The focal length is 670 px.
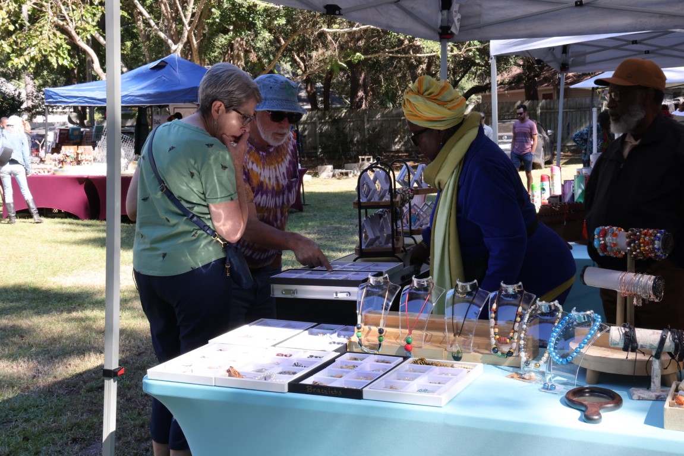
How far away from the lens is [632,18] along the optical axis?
4.25 m

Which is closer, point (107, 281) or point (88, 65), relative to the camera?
point (107, 281)

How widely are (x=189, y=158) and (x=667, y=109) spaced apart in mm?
8409

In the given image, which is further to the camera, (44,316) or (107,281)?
(44,316)

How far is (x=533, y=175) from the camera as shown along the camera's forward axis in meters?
16.7

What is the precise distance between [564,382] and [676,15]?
10.7 ft

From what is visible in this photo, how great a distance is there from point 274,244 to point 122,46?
27.7 m

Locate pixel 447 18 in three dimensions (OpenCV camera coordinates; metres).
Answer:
(0.67, -1.33, 4.24)

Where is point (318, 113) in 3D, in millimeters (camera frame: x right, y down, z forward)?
(-861, -4250, 24828)

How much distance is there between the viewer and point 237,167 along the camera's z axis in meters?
2.37

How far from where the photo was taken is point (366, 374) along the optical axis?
181 centimetres

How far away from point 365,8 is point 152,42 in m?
20.2

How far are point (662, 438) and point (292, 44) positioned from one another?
20.2 metres

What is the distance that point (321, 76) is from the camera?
28.5 meters

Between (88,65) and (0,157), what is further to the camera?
(88,65)

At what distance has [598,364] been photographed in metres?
1.69

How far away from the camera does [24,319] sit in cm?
579

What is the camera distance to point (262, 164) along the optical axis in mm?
2801

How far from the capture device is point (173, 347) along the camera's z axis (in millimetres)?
2461

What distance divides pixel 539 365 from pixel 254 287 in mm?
1376

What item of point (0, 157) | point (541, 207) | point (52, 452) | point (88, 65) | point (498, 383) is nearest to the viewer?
point (498, 383)

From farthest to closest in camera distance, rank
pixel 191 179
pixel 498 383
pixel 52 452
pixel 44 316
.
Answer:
1. pixel 44 316
2. pixel 52 452
3. pixel 191 179
4. pixel 498 383

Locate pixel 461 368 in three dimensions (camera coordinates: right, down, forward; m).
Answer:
(0.32, 0.38, 1.80)
